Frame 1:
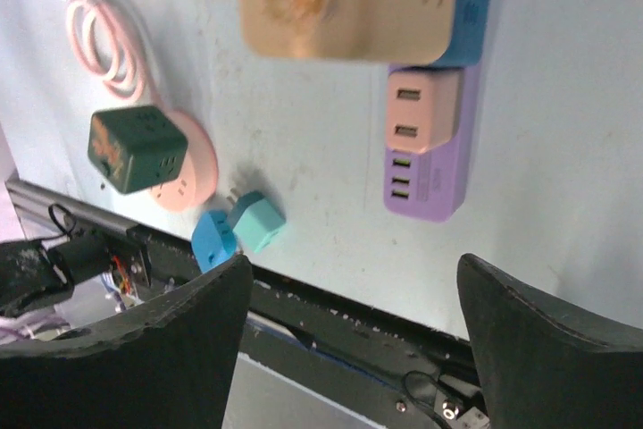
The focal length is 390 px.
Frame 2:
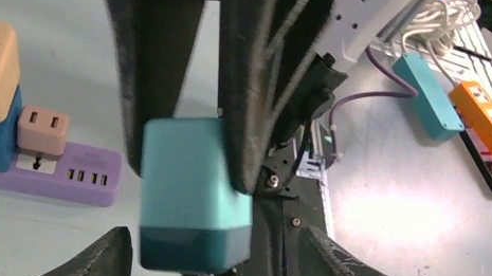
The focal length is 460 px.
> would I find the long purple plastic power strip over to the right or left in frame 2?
left
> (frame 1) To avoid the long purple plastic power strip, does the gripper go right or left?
left
